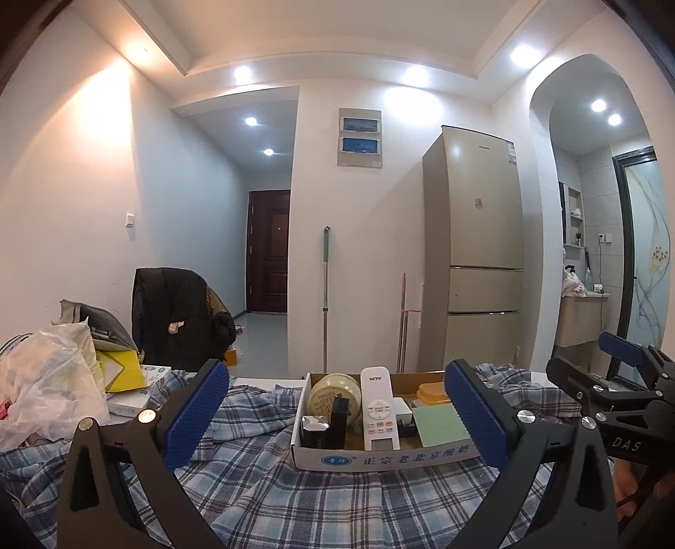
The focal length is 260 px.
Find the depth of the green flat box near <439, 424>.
0.290 m
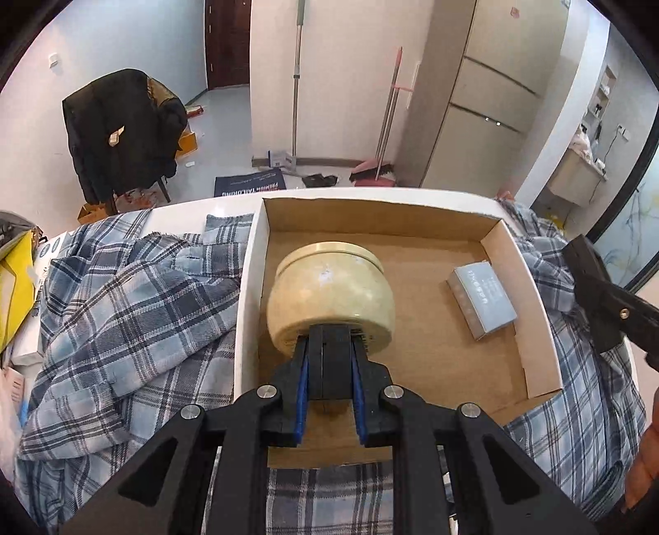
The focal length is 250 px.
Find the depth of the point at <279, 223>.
0.208 m
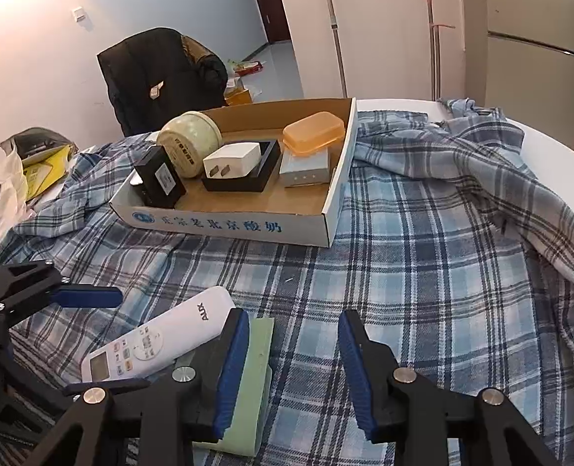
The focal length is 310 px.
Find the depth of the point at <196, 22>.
2.401 m
